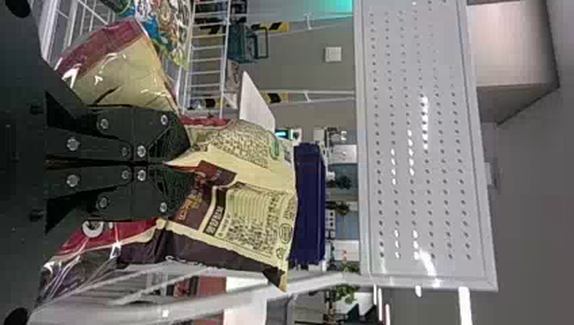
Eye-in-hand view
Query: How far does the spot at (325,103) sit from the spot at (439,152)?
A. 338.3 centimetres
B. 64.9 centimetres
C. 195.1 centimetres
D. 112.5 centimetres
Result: C.
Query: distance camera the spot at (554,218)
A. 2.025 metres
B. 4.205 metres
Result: A.
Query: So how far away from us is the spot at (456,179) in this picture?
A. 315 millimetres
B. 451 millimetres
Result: B.
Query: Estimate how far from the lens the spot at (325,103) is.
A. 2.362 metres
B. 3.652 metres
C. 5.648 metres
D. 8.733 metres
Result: A.
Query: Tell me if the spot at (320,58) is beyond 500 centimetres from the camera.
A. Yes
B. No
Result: B.
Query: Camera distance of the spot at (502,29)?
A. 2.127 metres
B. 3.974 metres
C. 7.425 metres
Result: A.
